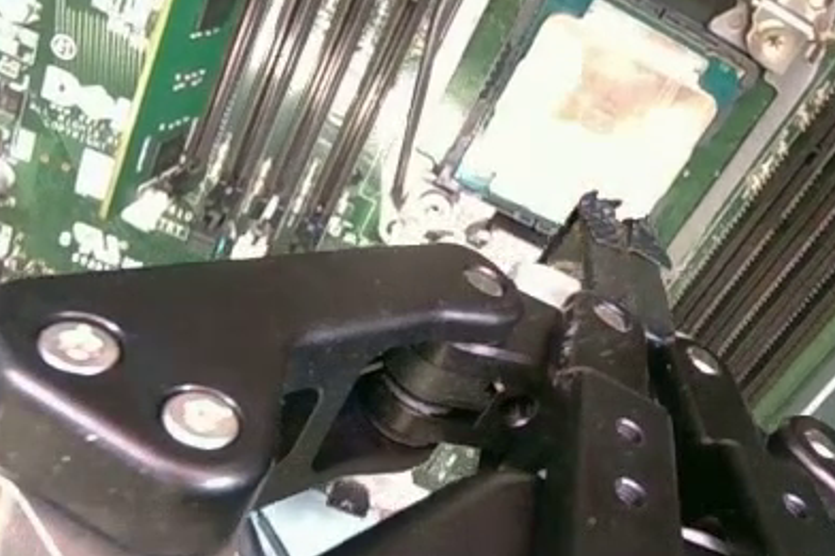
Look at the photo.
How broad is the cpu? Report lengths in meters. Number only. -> 0.043
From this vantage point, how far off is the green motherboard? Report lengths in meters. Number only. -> 0.178
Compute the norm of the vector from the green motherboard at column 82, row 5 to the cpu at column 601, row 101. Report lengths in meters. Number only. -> 0.112
